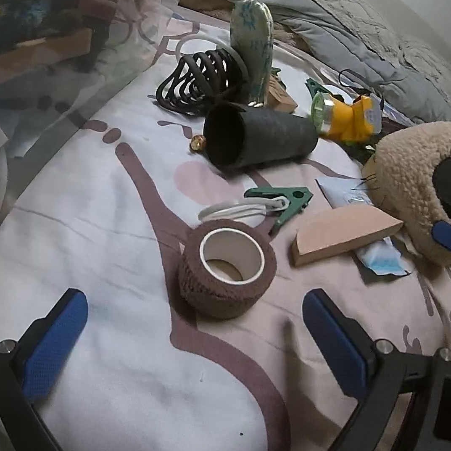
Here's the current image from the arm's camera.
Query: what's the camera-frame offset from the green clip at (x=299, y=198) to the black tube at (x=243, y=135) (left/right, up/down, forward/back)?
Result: left 4.0 cm, then up 3.8 cm, then back 0.9 cm
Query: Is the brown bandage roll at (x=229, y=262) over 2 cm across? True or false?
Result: true
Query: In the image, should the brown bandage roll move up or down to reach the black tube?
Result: up
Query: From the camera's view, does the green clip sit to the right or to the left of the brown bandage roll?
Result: right
